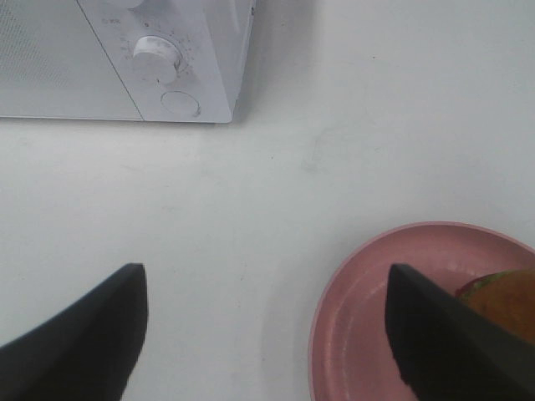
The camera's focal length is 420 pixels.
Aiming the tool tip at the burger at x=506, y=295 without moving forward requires 5 inches right and 3 inches down.
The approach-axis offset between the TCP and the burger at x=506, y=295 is 4 inches.
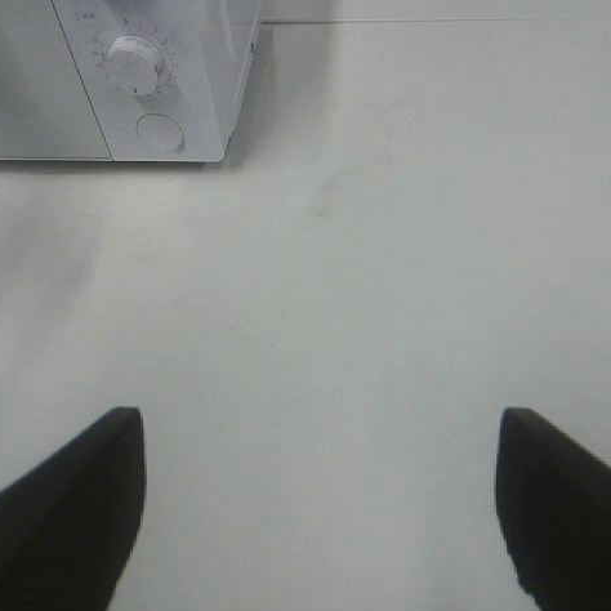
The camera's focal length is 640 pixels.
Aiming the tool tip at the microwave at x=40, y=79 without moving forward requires 8 inches left and 2 inches up.
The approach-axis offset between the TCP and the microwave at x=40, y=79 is 16 inches.
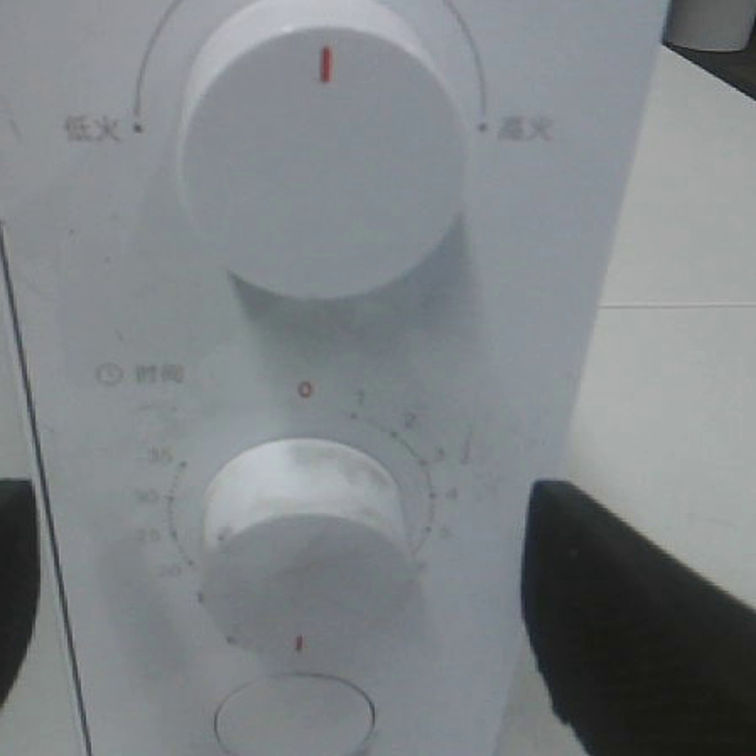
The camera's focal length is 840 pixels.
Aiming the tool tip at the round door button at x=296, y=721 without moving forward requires 0 inches right and 3 inches down.
